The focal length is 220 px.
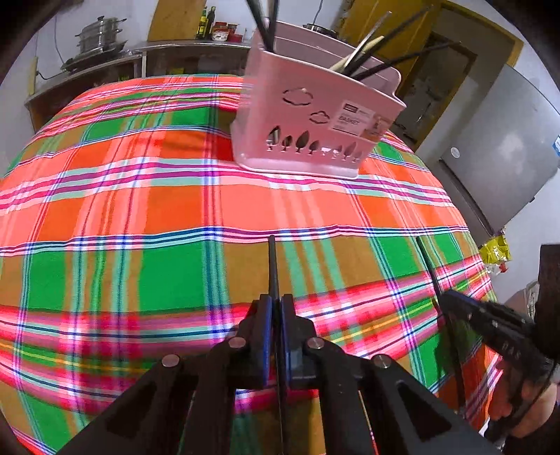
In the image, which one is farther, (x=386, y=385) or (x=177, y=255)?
(x=177, y=255)

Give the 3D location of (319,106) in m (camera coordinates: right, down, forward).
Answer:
(0.034, -0.112, 0.146)

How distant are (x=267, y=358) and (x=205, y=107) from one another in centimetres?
27.4

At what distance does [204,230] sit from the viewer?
0.462 ft

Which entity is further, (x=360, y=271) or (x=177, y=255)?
(x=360, y=271)

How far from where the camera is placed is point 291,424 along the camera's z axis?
0.295ft

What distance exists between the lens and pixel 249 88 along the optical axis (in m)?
0.149

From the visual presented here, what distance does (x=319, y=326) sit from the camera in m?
0.129

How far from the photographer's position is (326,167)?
21.3cm

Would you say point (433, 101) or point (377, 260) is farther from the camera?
point (433, 101)

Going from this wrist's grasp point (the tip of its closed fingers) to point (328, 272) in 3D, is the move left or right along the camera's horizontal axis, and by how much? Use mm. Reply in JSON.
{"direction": "right", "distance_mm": 37}

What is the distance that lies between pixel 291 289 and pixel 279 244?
34 mm

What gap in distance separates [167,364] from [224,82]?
46.6 centimetres

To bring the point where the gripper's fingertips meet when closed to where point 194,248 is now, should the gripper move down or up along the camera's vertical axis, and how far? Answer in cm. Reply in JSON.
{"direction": "up", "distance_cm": 3.2}

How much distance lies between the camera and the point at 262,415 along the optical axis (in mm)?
90

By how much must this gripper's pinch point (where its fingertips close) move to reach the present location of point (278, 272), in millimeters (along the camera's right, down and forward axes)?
(1, -17, 10)

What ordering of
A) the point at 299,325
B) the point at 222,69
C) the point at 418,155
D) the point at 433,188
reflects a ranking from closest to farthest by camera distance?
the point at 299,325 < the point at 433,188 < the point at 222,69 < the point at 418,155

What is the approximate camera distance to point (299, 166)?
202mm

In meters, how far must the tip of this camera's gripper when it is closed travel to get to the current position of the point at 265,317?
0.035

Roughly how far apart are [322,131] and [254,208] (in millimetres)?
94

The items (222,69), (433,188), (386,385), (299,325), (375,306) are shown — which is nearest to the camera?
(386,385)

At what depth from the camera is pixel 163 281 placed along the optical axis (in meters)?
0.115

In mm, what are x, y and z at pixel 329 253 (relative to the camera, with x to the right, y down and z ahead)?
(40, 7, 162)

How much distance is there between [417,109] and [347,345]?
13.674 ft

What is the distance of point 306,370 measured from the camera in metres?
0.068

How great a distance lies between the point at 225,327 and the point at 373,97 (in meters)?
0.208

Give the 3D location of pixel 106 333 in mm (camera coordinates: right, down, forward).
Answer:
(-100, 52, 88)
